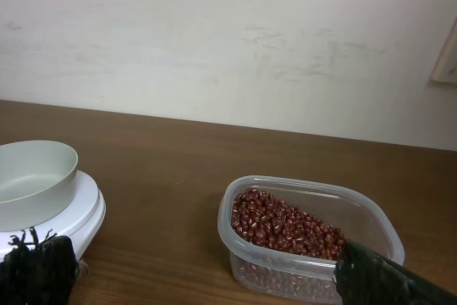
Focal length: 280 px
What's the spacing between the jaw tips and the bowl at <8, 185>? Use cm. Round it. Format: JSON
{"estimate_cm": 33}

